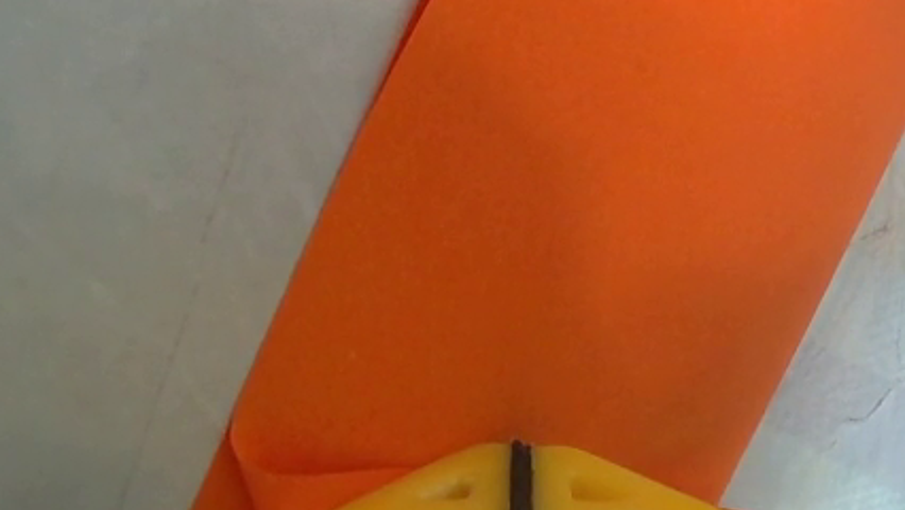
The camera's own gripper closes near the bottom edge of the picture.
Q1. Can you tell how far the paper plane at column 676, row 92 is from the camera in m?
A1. The camera is 0.096 meters from the paper plane at column 676, row 92.

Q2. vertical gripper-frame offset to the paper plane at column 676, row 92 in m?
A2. 0.039 meters up relative to the gripper axis.

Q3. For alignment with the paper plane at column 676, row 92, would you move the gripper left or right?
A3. Hmm, right.

